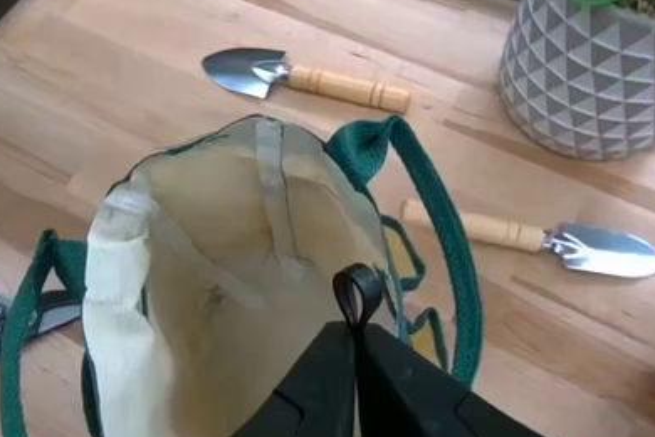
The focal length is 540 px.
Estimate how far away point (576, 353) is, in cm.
33.0
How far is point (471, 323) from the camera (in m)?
0.22
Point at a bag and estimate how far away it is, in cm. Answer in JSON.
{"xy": [237, 217], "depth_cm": 28.0}
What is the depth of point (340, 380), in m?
0.08
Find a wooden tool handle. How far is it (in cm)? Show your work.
Location: (319, 81)
Edges: (289, 74), (406, 102)
Apparent size = √((406 − 289)² + (102 − 74)²) = 120 px
Real size ≈ 9.3 cm
Depth = focal length × real size ÷ apparent size = 540 × 9.3 ÷ 120 = 41.9 cm
